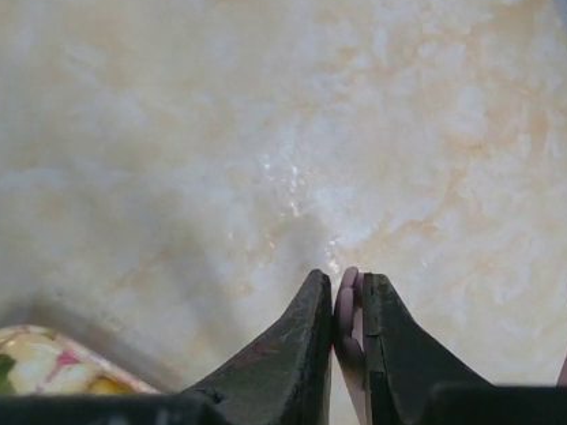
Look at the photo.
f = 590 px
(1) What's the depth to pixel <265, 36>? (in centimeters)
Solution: About 26.2 centimeters.
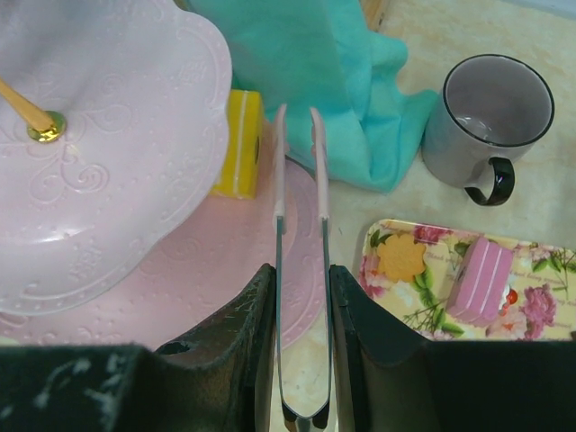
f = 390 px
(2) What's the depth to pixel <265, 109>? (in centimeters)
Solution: About 27.5 centimeters.
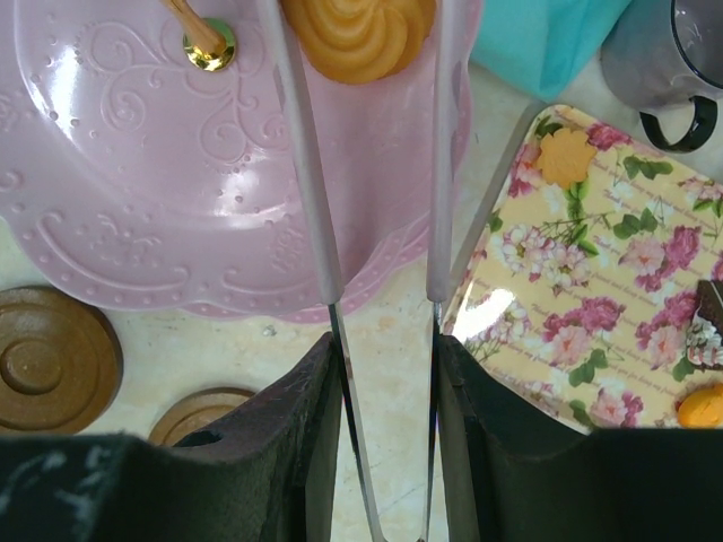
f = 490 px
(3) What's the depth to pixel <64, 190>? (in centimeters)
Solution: About 14.6 centimeters.
